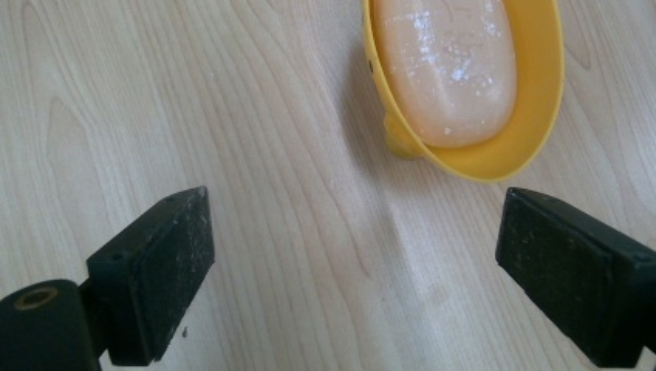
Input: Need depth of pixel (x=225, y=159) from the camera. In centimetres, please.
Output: 18.0
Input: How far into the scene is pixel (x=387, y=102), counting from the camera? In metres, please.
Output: 0.131
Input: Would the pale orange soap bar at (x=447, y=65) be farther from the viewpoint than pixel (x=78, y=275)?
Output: nope
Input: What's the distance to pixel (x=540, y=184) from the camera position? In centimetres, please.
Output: 18.3
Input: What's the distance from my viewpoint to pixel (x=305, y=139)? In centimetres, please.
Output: 18.1
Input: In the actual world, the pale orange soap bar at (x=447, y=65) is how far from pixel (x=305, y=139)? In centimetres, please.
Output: 8.0
